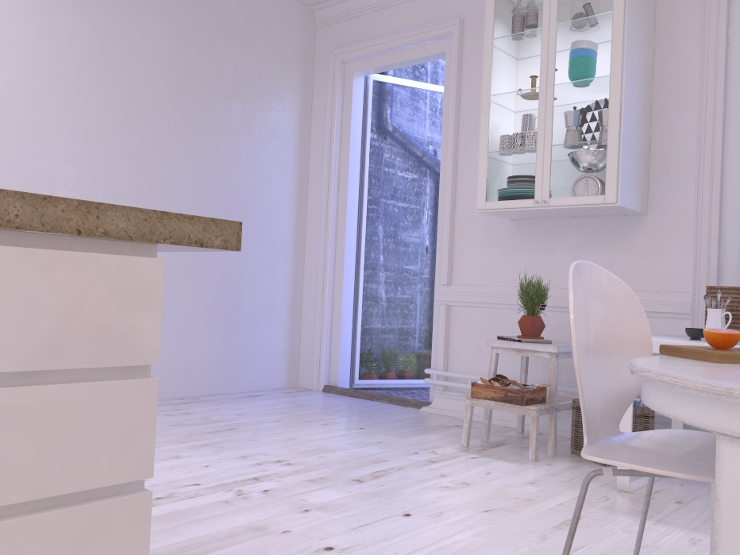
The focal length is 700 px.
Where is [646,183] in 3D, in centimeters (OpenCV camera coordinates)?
(146, -50, 373)

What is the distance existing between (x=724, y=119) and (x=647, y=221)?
617 mm

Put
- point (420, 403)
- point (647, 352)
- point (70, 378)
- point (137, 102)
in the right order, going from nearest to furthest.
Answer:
point (70, 378) < point (647, 352) < point (137, 102) < point (420, 403)

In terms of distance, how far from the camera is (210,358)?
15.7ft

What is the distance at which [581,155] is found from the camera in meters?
3.59

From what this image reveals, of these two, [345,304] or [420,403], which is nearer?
[420,403]

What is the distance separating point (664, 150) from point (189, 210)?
9.52 ft

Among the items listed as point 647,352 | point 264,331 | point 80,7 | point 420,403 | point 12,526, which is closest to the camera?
point 12,526

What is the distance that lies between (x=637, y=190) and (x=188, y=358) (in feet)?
9.67

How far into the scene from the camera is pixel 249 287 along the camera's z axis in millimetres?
5039

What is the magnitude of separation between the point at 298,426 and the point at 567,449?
4.65 feet

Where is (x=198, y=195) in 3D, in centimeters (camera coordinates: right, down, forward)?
(-115, -54, 469)

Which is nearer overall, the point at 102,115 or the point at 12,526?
the point at 12,526

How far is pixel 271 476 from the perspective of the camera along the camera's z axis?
278 cm

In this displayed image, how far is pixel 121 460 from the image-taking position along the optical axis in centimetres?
93

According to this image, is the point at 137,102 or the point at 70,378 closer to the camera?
the point at 70,378

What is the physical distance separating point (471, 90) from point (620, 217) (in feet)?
4.32

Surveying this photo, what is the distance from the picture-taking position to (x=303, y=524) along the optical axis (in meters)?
2.24

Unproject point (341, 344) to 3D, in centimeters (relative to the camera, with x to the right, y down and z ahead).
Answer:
(-21, 50, 523)

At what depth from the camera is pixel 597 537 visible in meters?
2.25

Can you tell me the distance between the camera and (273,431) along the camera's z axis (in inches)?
145

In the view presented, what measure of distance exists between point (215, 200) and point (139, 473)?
4001mm

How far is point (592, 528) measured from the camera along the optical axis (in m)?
2.34
